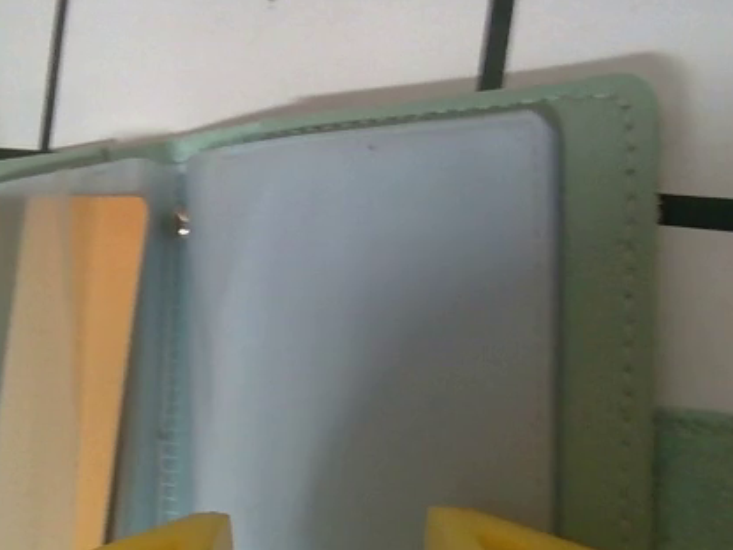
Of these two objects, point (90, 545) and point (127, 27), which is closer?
point (90, 545)

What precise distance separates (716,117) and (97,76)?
0.115 m

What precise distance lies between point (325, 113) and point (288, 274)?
29 mm

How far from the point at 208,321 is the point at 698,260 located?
0.231 ft

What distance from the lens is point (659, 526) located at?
8.7cm

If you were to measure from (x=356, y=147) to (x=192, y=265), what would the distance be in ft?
0.115

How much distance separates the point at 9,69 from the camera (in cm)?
15.6

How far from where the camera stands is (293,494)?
101 mm

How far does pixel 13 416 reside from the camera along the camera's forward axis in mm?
128

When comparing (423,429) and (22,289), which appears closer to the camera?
(423,429)

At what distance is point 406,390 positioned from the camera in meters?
0.095

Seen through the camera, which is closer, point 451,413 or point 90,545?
point 451,413

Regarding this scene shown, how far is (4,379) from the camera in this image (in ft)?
0.429

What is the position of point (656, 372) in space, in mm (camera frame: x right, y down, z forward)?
(36, 12, 90)

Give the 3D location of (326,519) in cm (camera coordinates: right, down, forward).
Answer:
(-0.6, 3.5, 9.9)

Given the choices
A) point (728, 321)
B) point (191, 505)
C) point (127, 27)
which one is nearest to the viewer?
point (728, 321)

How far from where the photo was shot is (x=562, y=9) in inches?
3.87

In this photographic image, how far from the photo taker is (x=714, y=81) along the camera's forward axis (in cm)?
8.9

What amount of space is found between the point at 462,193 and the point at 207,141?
0.055 metres

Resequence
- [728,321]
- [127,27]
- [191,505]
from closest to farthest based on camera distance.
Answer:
[728,321]
[191,505]
[127,27]

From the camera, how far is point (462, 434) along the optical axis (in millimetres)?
92

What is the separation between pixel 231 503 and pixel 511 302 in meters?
0.053

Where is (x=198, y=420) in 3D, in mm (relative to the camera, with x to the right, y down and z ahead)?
(-28, 24, 112)
